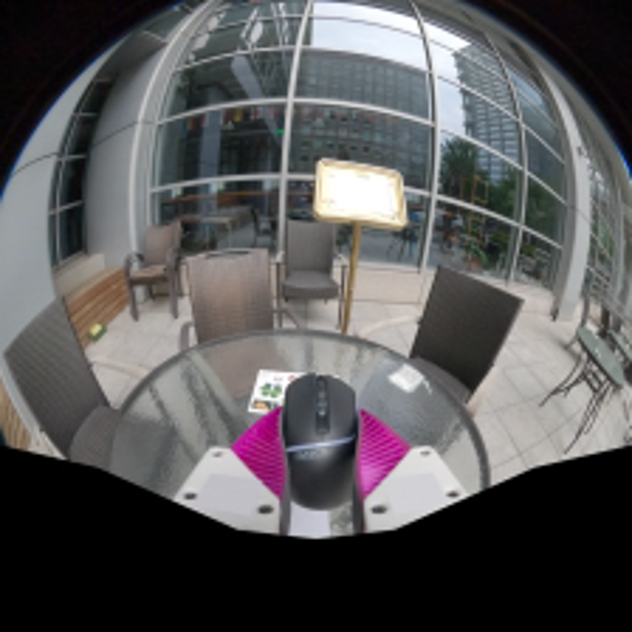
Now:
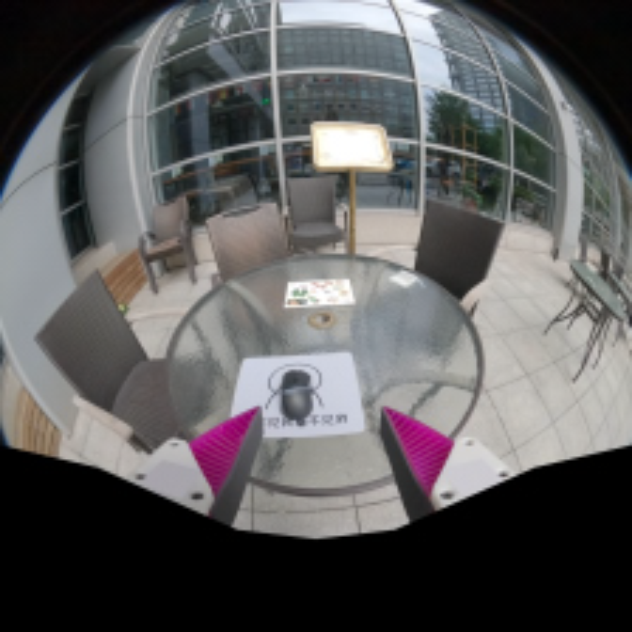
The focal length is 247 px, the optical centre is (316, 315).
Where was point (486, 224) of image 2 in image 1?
[502, 299]
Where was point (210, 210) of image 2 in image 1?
[204, 240]
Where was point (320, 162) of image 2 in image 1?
[322, 209]
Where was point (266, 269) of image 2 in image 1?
[238, 341]
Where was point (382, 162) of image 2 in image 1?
[394, 217]
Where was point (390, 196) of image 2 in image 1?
[392, 247]
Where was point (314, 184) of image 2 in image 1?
[314, 230]
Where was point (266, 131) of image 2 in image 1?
[276, 164]
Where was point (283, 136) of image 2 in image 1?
[289, 172]
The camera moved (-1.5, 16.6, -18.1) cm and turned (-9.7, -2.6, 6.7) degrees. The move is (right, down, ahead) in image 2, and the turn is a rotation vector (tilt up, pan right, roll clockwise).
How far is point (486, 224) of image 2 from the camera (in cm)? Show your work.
In image 1: (502, 299)
Lens distortion: too large to triangulate
Depth ≈ 103.5 cm
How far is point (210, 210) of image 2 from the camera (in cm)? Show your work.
In image 1: (204, 240)
Lens distortion: too large to triangulate
Depth ≈ 305.0 cm
